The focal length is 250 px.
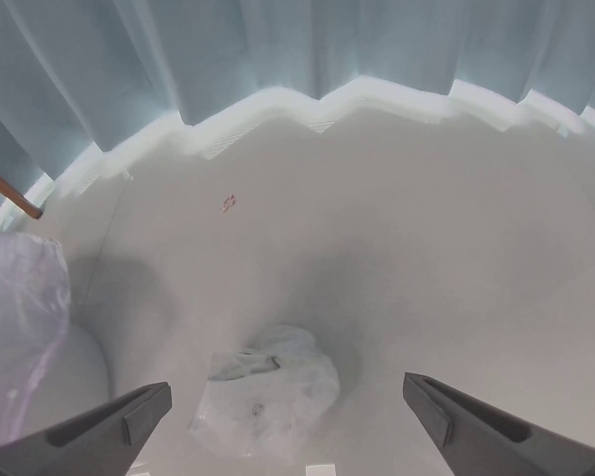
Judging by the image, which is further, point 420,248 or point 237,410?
point 420,248

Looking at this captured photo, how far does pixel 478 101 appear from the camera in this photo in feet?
1.396

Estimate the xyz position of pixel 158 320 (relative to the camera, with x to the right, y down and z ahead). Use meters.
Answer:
(-0.158, 0.091, 0.252)

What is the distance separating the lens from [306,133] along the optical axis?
41.4cm

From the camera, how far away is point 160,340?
9.32 inches

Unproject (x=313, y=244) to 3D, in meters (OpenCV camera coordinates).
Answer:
(0.018, 0.007, 0.282)

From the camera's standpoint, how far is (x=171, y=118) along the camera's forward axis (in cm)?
48.9

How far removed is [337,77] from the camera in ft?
1.324

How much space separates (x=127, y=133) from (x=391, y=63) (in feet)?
1.695

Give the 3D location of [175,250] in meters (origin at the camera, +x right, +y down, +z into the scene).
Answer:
(-0.159, 0.015, 0.306)

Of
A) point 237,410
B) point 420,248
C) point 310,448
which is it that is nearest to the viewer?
point 237,410

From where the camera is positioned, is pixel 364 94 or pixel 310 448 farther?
pixel 364 94

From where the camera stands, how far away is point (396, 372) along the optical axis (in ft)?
0.639

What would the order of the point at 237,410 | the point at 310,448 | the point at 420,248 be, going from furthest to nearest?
the point at 420,248, the point at 310,448, the point at 237,410

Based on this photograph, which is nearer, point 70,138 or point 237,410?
point 237,410

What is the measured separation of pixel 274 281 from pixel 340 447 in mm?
170

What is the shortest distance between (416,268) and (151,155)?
0.518 meters

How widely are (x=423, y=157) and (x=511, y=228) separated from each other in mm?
158

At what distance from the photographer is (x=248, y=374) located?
0.127 metres

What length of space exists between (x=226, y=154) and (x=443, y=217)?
1.129 ft

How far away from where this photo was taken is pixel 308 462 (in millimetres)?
160

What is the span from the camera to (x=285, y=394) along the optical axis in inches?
5.59

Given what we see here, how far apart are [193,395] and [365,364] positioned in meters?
0.167
